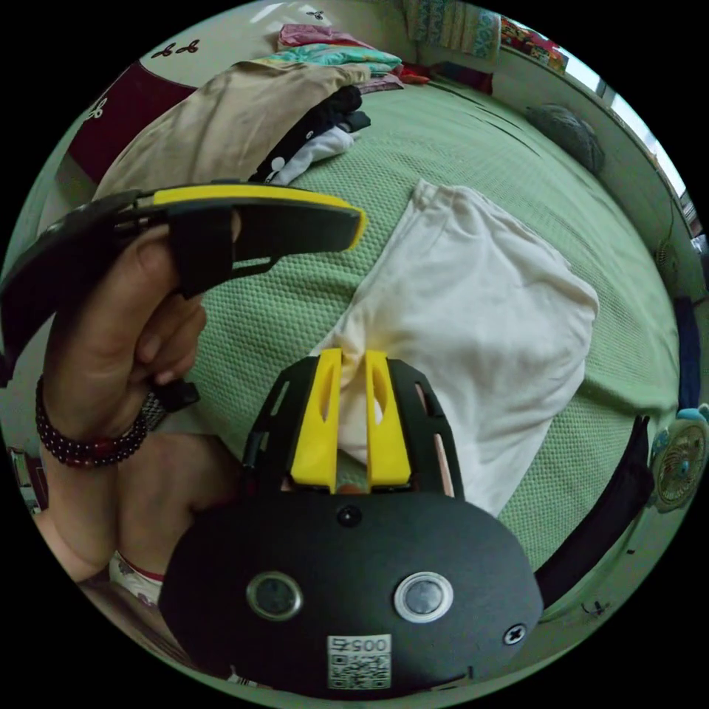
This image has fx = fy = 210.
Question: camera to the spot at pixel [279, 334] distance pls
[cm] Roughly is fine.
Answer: 21cm

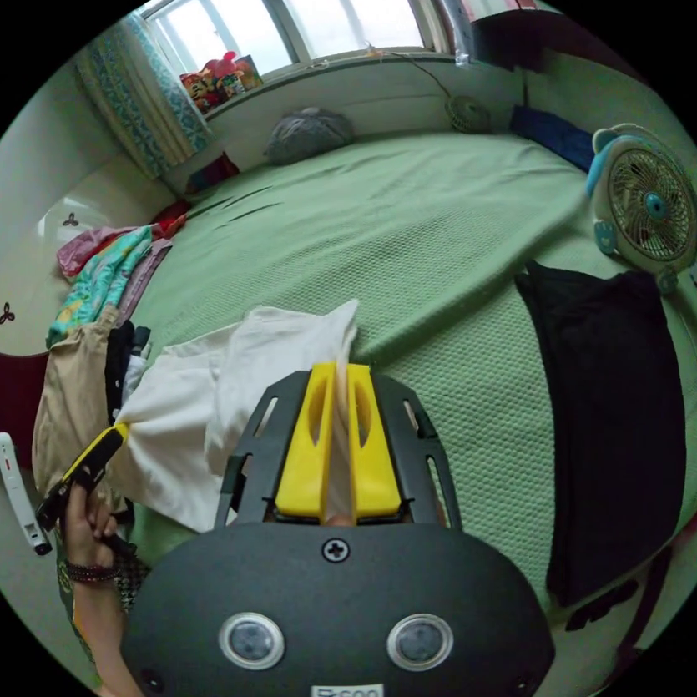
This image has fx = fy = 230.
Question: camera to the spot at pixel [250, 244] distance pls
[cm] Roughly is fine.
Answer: 54cm

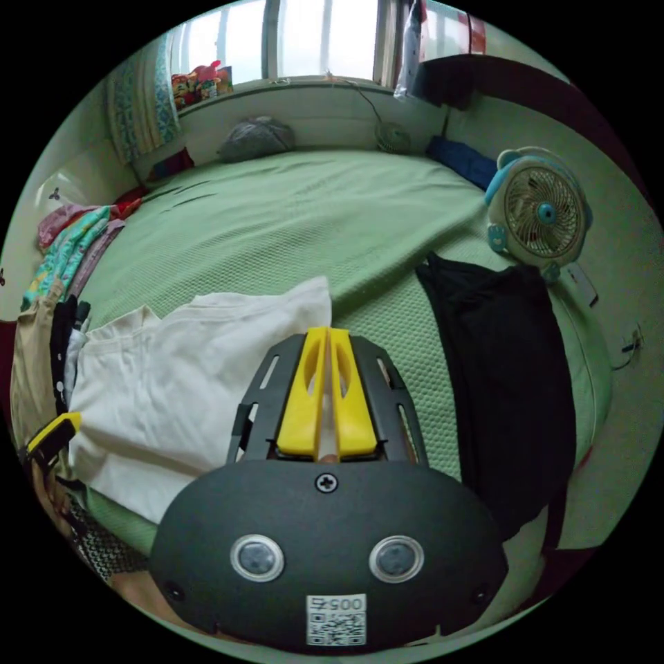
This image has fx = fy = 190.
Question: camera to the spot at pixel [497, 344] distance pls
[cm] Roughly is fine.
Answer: 22cm

